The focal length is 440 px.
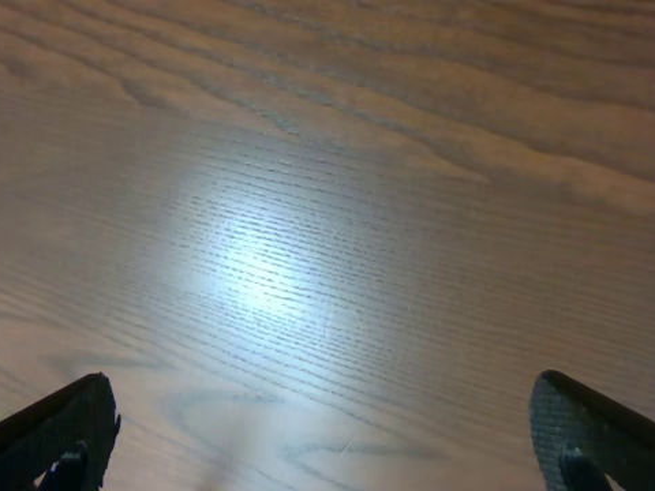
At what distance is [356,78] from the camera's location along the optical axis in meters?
0.22

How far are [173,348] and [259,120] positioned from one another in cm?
17.5

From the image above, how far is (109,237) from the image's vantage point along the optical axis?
291 mm

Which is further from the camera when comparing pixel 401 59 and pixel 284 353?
pixel 284 353

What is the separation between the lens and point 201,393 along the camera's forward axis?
322mm

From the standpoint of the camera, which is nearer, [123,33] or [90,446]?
[90,446]

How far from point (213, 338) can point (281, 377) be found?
0.05m

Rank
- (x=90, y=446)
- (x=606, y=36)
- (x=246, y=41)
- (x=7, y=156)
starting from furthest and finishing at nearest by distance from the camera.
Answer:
(x=7, y=156) → (x=246, y=41) → (x=606, y=36) → (x=90, y=446)

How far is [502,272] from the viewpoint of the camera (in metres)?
0.24

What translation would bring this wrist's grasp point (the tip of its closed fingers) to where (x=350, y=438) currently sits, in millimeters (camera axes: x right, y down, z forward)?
(18, 98, 210)

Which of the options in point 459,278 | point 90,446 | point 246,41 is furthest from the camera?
point 459,278

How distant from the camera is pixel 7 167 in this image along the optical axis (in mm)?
289

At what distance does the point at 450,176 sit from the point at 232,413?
22.7 centimetres

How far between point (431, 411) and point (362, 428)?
5.0 cm

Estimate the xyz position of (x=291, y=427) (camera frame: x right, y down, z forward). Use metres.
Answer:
(-0.026, 0.129, 0.313)

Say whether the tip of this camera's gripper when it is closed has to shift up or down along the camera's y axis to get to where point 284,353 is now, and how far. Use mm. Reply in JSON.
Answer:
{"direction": "down", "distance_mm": 37}

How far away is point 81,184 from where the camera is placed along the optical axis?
28.1 centimetres

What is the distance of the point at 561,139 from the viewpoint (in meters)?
0.21

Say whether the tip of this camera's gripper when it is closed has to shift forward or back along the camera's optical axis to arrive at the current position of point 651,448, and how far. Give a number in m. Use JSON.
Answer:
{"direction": "back", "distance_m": 0.031}

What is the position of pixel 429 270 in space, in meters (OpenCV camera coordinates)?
(0.057, 0.014, 0.248)

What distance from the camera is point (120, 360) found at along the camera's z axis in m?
0.33

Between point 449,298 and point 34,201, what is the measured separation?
27.8 cm

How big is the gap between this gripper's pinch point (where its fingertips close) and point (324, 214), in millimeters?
164

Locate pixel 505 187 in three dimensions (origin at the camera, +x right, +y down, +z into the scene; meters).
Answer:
(0.089, -0.029, 0.223)

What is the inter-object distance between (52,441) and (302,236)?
192 millimetres

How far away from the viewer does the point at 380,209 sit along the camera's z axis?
24.2 centimetres

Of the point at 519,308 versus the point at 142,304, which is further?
the point at 142,304
